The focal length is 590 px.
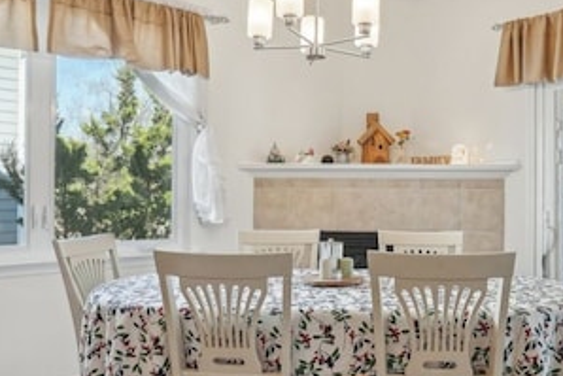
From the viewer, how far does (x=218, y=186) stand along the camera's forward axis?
13.3ft

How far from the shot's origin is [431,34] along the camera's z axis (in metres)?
4.65

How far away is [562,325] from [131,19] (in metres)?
2.96

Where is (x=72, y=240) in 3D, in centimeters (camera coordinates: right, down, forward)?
(-87, 23, 261)

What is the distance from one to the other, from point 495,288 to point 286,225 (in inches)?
88.3

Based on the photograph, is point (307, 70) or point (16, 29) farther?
point (307, 70)

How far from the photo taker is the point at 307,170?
434cm

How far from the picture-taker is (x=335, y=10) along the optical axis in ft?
15.8

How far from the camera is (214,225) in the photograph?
416 cm

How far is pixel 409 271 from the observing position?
171 centimetres

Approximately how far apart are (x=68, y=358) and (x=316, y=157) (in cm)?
222

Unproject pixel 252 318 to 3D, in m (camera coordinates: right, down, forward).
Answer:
(-0.09, 0.41, 1.87)

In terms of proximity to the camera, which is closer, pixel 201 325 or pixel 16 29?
pixel 201 325

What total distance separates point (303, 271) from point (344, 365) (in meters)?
0.96

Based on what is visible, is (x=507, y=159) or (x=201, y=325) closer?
(x=201, y=325)

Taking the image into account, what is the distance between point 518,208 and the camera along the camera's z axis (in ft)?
13.1

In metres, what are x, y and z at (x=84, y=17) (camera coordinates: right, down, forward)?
(-1.10, -0.96, 3.55)

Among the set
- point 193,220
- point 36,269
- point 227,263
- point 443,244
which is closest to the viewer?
point 227,263

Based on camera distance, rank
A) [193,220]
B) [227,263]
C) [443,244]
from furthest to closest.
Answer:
[193,220] > [443,244] > [227,263]

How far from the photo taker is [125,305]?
6.72 feet

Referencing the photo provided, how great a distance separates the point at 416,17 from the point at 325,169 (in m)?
1.52

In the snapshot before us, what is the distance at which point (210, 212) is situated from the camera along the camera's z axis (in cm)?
403

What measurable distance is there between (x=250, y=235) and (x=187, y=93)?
4.46ft
